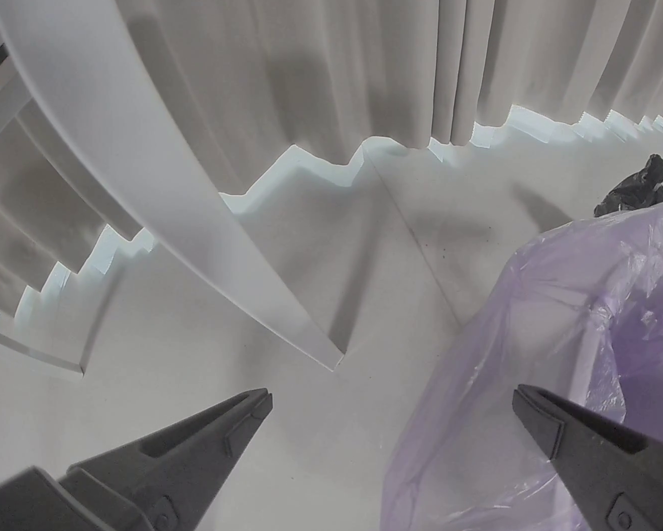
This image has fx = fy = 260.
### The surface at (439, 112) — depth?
I'd estimate 38.8cm.

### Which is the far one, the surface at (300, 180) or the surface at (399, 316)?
The surface at (300, 180) is the more distant one.

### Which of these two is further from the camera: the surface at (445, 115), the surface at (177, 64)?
Farther: the surface at (445, 115)

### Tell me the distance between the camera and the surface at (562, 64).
33.3cm from the camera.

